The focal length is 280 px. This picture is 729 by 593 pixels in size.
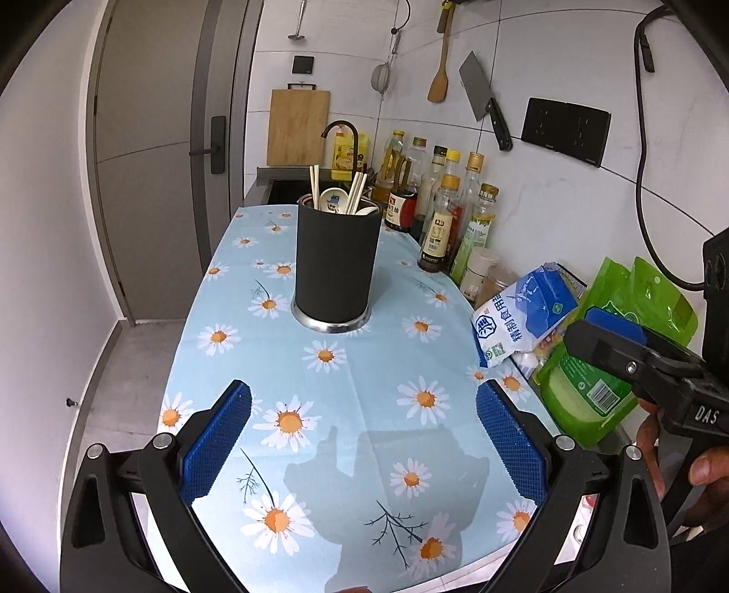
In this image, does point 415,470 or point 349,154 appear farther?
point 349,154

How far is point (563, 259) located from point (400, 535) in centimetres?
41.6

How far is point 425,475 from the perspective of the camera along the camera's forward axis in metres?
0.234

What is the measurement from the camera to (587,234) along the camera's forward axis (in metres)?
0.299

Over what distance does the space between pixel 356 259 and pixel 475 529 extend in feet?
1.069

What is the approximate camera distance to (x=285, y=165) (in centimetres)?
112.8

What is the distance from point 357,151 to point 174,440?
1.185m

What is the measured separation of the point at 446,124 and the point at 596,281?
0.568 meters

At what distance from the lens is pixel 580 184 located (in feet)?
0.961

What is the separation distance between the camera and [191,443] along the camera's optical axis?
65 millimetres

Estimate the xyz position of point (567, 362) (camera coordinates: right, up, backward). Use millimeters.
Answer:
(265, -76, -297)

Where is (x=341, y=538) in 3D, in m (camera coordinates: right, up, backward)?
(-0.021, -0.195, -0.175)

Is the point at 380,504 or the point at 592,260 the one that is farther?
the point at 592,260

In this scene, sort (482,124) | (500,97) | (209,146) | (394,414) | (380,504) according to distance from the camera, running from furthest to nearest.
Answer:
1. (209,146)
2. (482,124)
3. (500,97)
4. (394,414)
5. (380,504)

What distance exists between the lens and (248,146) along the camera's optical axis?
104.4 centimetres

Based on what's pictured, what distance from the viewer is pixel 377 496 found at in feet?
0.697

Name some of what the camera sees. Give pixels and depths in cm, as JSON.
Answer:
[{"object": "black cylindrical utensil holder", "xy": [336, 265], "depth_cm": 33.4}, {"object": "sink", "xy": [283, 183], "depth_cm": 110.8}, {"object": "green sugar bag", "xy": [578, 404], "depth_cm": 26.4}, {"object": "white ceramic spoon", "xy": [331, 201], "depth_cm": 37.8}, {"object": "blue salt bag", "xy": [524, 315], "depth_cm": 36.6}, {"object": "daisy-print tablecloth", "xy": [319, 388], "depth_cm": 30.7}]

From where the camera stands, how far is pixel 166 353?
130.5 centimetres
